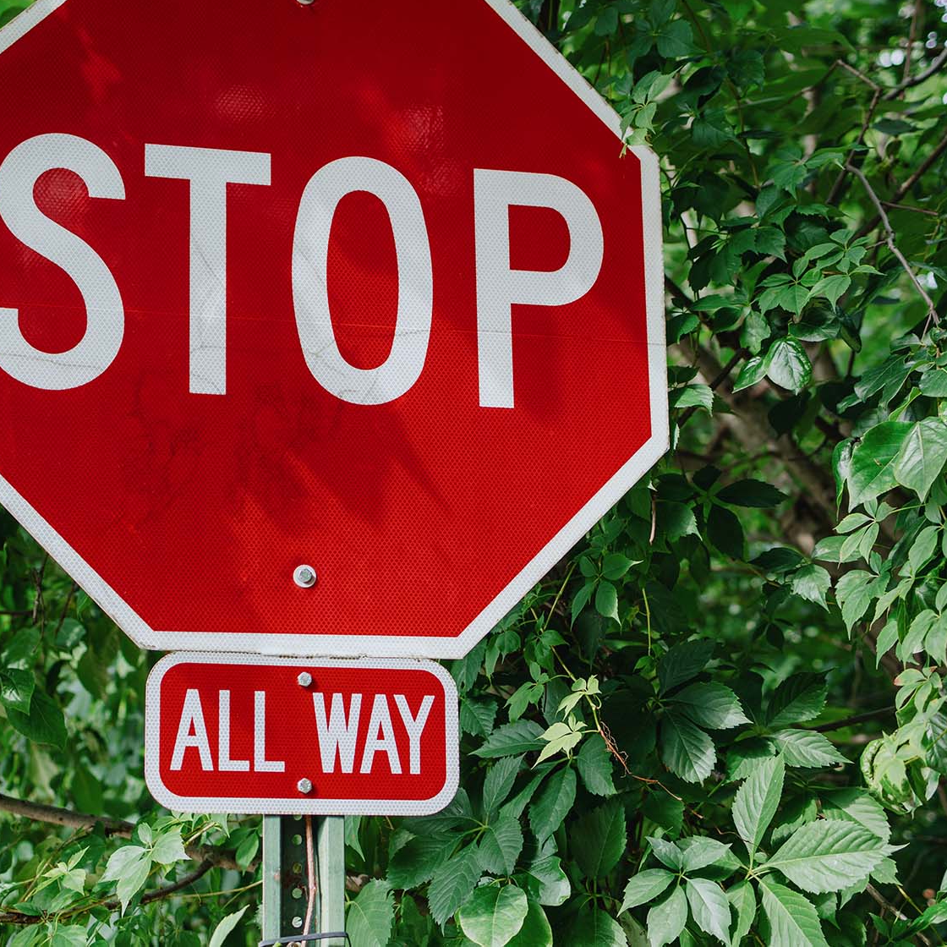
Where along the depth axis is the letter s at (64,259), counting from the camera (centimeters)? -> 198.8 cm
